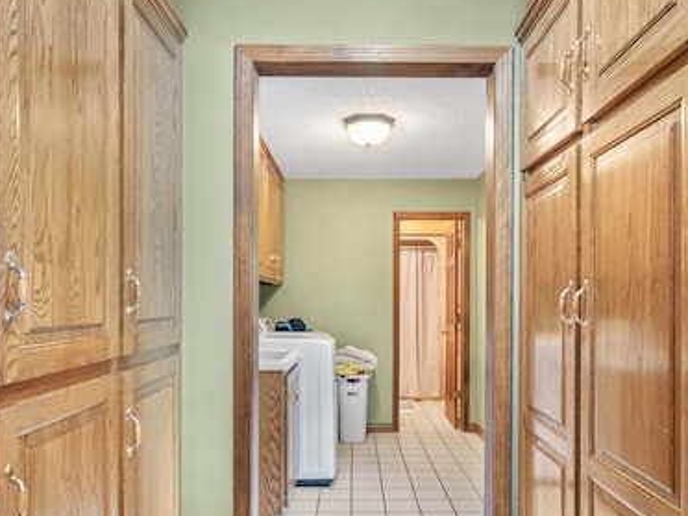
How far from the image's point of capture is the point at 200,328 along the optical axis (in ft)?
7.10

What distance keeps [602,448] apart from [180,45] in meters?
1.79

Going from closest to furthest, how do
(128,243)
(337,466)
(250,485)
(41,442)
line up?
(41,442), (128,243), (250,485), (337,466)

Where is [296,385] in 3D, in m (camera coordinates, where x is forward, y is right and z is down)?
(4.13, -0.31, 0.84)

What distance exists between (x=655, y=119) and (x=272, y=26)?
1.44m

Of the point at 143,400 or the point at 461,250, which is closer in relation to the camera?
the point at 143,400

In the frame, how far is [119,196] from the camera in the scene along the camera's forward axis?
5.20 feet

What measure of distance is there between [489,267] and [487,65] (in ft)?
2.24

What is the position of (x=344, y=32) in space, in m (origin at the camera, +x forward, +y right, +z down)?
(2.23, 0.01, -0.76)

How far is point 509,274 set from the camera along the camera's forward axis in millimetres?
2122

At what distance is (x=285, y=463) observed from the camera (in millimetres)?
3615

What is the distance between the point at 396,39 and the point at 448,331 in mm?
5031

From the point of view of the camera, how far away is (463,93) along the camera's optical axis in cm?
362

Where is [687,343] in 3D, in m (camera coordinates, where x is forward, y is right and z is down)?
(1.02, 0.57, 0.14)

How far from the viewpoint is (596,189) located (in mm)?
1460

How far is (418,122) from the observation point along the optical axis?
4.18m

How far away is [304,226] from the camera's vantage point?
5923 millimetres

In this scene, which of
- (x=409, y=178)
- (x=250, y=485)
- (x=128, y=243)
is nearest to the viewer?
(x=128, y=243)

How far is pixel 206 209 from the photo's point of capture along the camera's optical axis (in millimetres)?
2195

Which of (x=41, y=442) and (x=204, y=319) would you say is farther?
(x=204, y=319)

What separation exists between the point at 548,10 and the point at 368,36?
0.62m

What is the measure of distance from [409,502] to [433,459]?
1107 millimetres

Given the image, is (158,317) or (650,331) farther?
(158,317)
